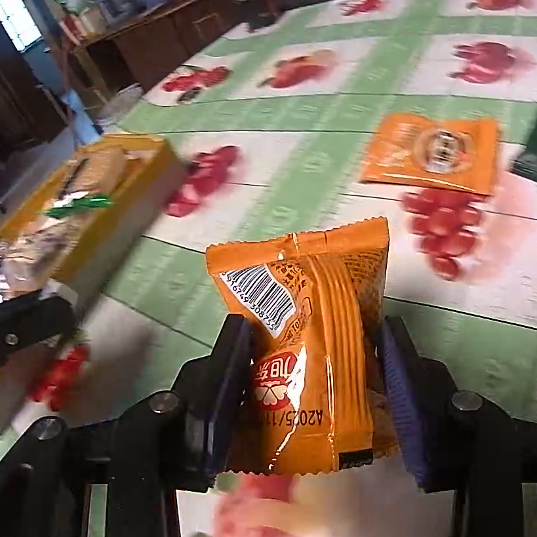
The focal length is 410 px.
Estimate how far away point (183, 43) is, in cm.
143.4
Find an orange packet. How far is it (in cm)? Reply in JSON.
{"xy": [313, 410], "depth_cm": 9.0}
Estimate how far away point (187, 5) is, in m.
1.34
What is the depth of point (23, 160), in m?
3.21
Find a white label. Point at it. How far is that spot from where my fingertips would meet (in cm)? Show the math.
Where the fingertips would meet: at (315, 332), depth ≈ 12.9 cm
White label: at (252, 286), depth ≈ 12.2 cm
Ahead = object depth − fingertip depth = 12.2 − 12.9 = -0.7 cm
Right of the fingertips ≈ -1.9 cm
Down from the fingertips ≈ -1.7 cm
Distance = √(ahead² + right² + down²) = √((-0.7)² + (-1.9)² + (-1.7)²) = 2.6 cm
